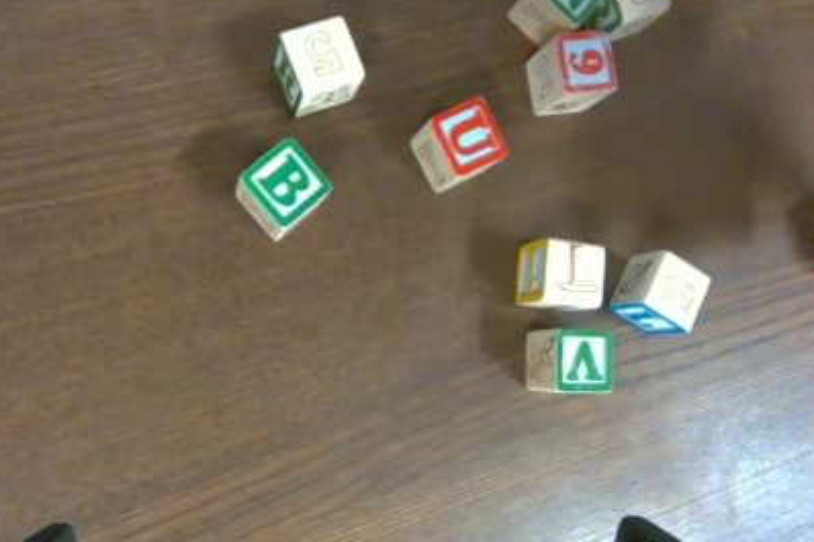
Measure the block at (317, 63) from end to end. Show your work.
Real size ≈ 3.6 cm
Endpoints: (305, 25), (331, 104)
Apparent size = √((331 - 305)² + (104 - 25)²) = 83 px
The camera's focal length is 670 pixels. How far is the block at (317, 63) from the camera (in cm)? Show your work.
Depth = focal length × real size / apparent size = 670 × 3.6 / 83 = 29.1 cm
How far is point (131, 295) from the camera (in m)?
0.30
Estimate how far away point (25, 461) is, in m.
0.28
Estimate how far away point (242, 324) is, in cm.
30.8
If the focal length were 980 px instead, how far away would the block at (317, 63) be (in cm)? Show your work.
Depth = focal length × real size / apparent size = 980 × 3.6 / 83 = 42.5 cm
